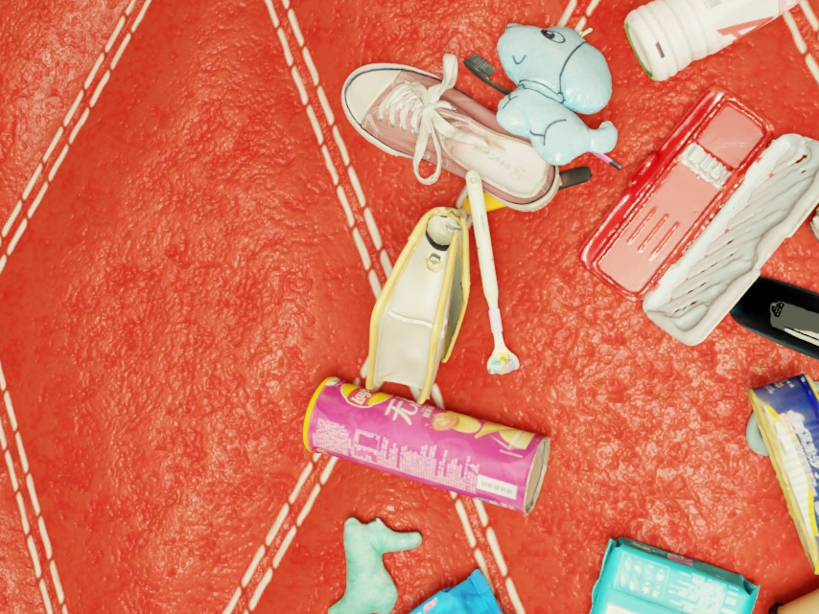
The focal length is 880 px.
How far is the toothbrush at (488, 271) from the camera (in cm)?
77.2
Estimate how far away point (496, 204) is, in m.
0.811
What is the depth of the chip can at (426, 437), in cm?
78.4
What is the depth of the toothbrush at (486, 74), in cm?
82.5
